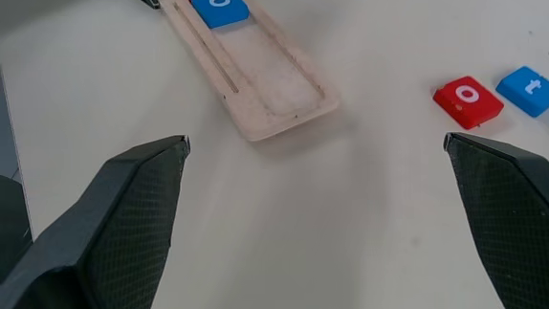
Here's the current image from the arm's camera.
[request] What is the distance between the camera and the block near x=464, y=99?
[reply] 23.5 cm
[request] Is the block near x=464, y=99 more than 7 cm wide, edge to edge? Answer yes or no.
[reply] No
